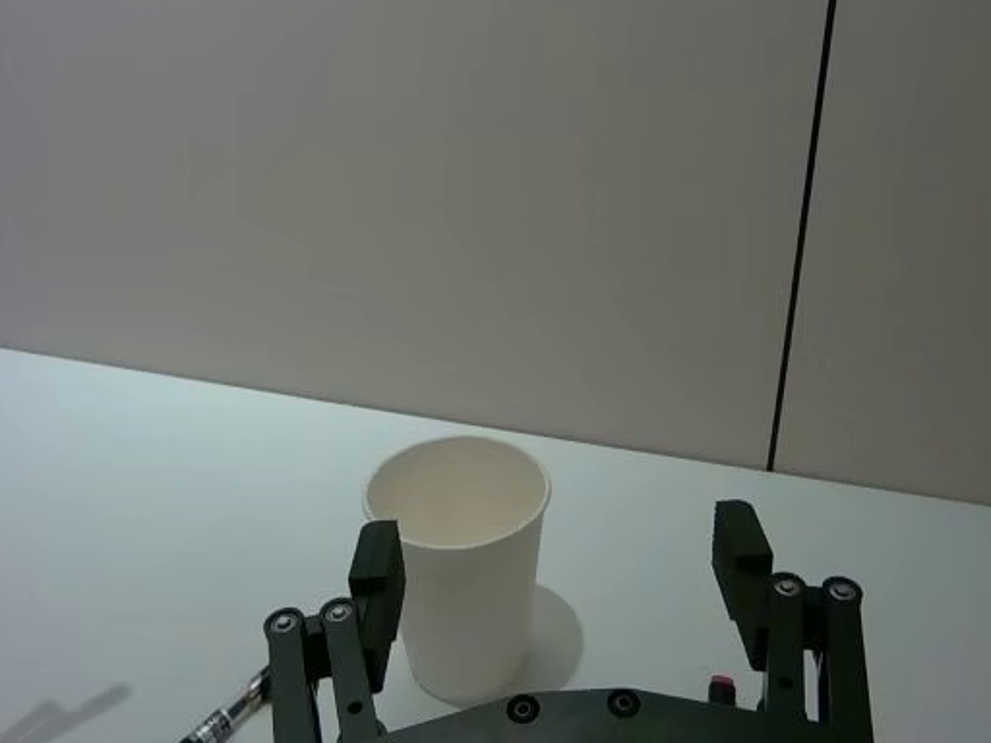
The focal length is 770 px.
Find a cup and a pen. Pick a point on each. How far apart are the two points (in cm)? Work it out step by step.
Cup: pixel (463, 498), depth ≈ 40.0 cm
Pen: pixel (219, 726), depth ≈ 37.5 cm
Offset in the image plane ≈ 16.1 cm
Depth offset = 40.0 − 37.5 = 2.5 cm
Distance = √(offset in the image plane² + depth offset²) = √(16.1² + 2.5²) = 16.3 cm
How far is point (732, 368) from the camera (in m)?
0.544
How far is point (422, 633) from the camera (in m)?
0.352
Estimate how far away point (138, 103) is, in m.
0.585
